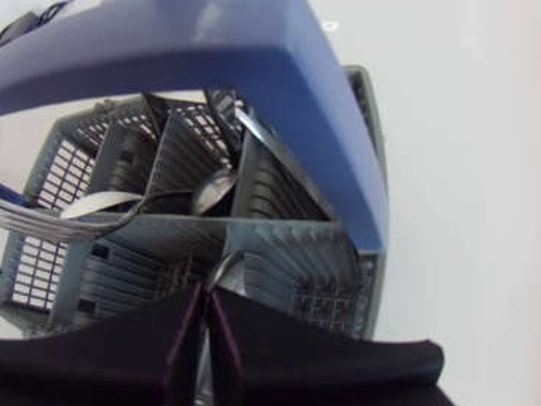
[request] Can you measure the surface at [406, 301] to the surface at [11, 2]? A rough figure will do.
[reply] 1.22 m.
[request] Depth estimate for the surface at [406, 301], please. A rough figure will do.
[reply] 0.20 m.
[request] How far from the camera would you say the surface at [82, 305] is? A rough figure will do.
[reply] 0.17 m.
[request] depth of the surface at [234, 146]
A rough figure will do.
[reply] 0.16 m.
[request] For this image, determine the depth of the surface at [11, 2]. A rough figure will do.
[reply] 0.69 m.
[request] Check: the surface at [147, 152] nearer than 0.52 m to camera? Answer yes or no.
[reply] Yes.
